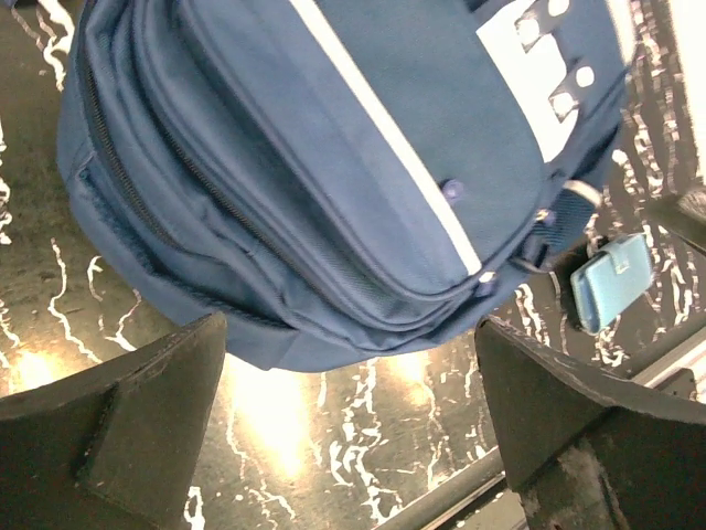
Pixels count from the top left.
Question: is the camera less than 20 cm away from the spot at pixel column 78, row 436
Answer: Yes

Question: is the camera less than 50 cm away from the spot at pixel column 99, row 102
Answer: Yes

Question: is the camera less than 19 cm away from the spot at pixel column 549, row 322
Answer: No

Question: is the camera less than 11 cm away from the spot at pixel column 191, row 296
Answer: No

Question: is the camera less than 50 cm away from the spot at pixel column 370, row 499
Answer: Yes

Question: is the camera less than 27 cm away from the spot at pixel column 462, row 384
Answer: No

